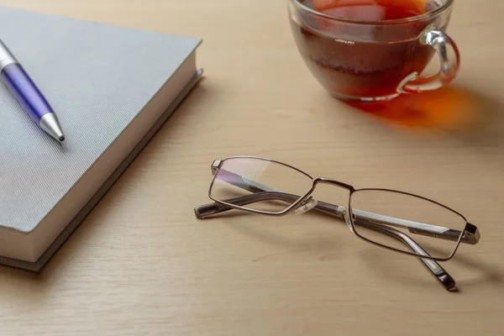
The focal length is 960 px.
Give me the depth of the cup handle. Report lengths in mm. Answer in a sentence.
I'd say 525 millimeters.
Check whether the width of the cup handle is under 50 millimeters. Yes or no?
Yes
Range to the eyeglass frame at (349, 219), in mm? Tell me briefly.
Maybe 475 millimeters.
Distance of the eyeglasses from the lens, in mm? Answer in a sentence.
That's 480 millimeters.
